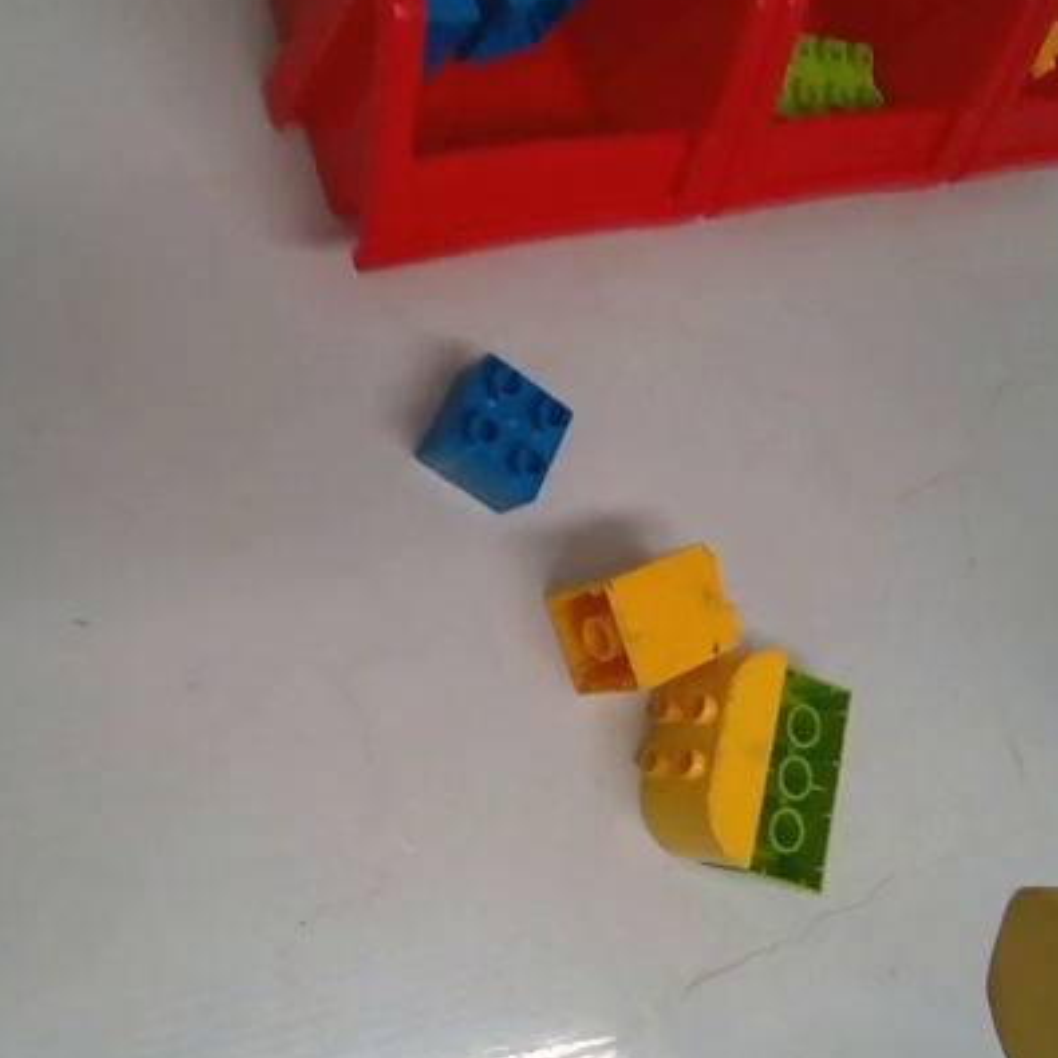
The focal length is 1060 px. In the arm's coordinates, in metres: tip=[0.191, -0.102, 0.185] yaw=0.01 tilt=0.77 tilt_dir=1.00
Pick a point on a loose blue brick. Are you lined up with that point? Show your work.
Loose blue brick: at (496, 432)
Spot straight below the gripper: (114, 823)
Error right in the picture ≈ 0.092 m
Error up in the picture ≈ 0.100 m
Picture right, in the arm's axes = (cos(yaw), sin(yaw)) = (cos(0.01), sin(0.01)) = (1.000, 0.010)
Picture up, in the arm's axes = (-sin(yaw), cos(yaw)) = (-0.010, 1.000)
Move = error right × picture right + error up × picture up = 0.092 × (1.000, 0.010) + 0.100 × (-0.010, 1.000) = (0.091, 0.101) m
New position = tip + move = (0.191, -0.102) + (0.091, 0.101) = (0.282, -0.001) m
Distance to move = √(0.091² + 0.101²) = 0.136 m
Lined up (within 0.02 m)? 0.136 ≥ 0.02, so no
